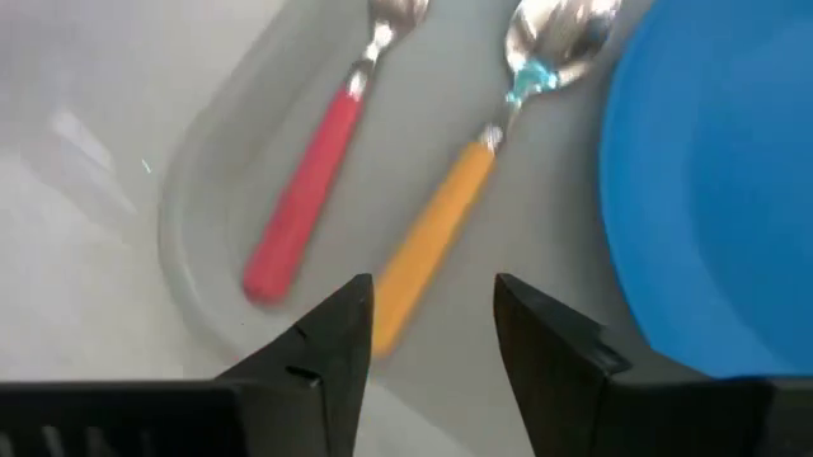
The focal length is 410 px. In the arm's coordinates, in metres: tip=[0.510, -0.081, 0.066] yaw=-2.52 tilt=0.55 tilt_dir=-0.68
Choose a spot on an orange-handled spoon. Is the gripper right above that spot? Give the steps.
Orange-handled spoon: pixel (443, 217)
Going straight down, the gripper lands at: (453, 294)
Gap right in the picture ≈ -0.003 m
Gap up in the picture ≈ 0.030 m
Picture right, in the arm's axes = (cos(yaw), sin(yaw)) = (cos(-2.52), sin(-2.52)) = (-0.813, -0.582)
Picture up, in the arm's axes = (-sin(yaw), cos(yaw)) = (0.582, -0.813)
Move = gap right × picture right + gap up × picture up = -0.003 × (-0.813, -0.582) + 0.030 × (0.582, -0.813) = (0.020, -0.023) m
Target = tip + move = (0.510, -0.081) + (0.020, -0.023) = (0.530, -0.104) m
Length of the move = √(0.020² + (-0.023)²) = 0.030 m
Lined up (within 0.02 m)? 0.030 ≥ 0.02, so no
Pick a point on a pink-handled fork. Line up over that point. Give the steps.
Pink-handled fork: pixel (299, 217)
Going straight down, the gripper lands at: (453, 294)
Gap right in the picture ≈ -0.062 m
Gap up in the picture ≈ 0.031 m
Picture right, in the arm's axes = (cos(yaw), sin(yaw)) = (cos(-2.52), sin(-2.52)) = (-0.813, -0.582)
Picture up, in the arm's axes = (-sin(yaw), cos(yaw)) = (0.582, -0.813)
Move = gap right × picture right + gap up × picture up = -0.062 × (-0.813, -0.582) + 0.031 × (0.582, -0.813) = (0.068, 0.011) m
Target = tip + move = (0.510, -0.081) + (0.068, 0.011) = (0.578, -0.070) m
Length of the move = √(0.068² + 0.011²) = 0.069 m
Lined up before moving (within 0.02 m)? 0.069 ≥ 0.02, so no
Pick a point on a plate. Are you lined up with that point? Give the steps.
Plate: pixel (712, 191)
Going straight down, the gripper lands at: (453, 294)
Gap right in the picture ≈ 0.099 m
Gap up in the picture ≈ 0.039 m
Picture right, in the arm's axes = (cos(yaw), sin(yaw)) = (cos(-2.52), sin(-2.52)) = (-0.813, -0.582)
Picture up, in the arm's axes = (-sin(yaw), cos(yaw)) = (0.582, -0.813)
Move = gap right × picture right + gap up × picture up = 0.099 × (-0.813, -0.582) + 0.039 × (0.582, -0.813) = (-0.058, -0.089) m
Target = tip + move = (0.510, -0.081) + (-0.058, -0.089) = (0.452, -0.170) m
Length of the move = √((-0.058)² + (-0.089)²) = 0.106 m
Lined up (within 0.02 m)? 0.106 ≥ 0.02, so no
